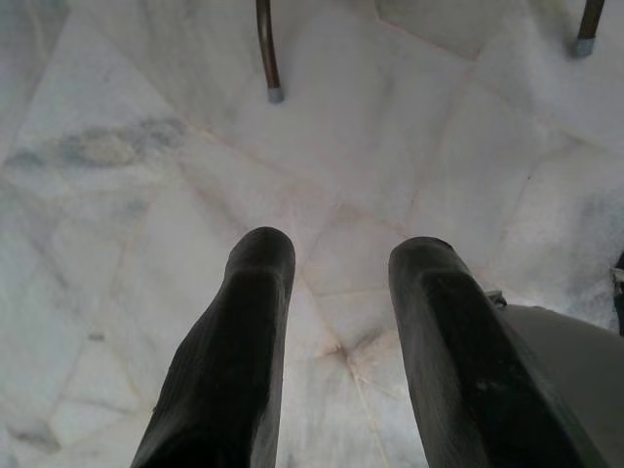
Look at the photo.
The spot at 17,244 vs the spot at 619,267: is the first one farther from the camera?
1) No
2) Yes
2
Range to the spot at 558,193?
1) 57.3 centimeters
2) 26.4 centimeters
1
What distance is there between the spot at 619,267 and the spot at 555,148?
1) 13.0 centimeters
2) 19.5 centimeters
3) 5.8 centimeters
4) 8.7 centimeters
2
Say whether the spot at 204,174 is located less than 93 centimeters from the camera that shot this.
1) Yes
2) No
1
Camera-to-spot at 41,141 range?
1) 73.5 centimeters
2) 44.2 centimeters
3) 26.5 centimeters
1
Quick sanity check: the spot at 595,194 more than 24 centimeters out from the camera?
1) Yes
2) No
1
Distance of the spot at 204,174 relative to the spot at 595,194?
1) 60.4 centimeters
2) 90.2 centimeters
3) 27.1 centimeters
4) 40.4 centimeters
1
Along the viewing direction, how far away is the spot at 555,148?
1) 57.3 centimeters
2) 12.2 centimeters
3) 5.6 centimeters
4) 26.4 centimeters
1
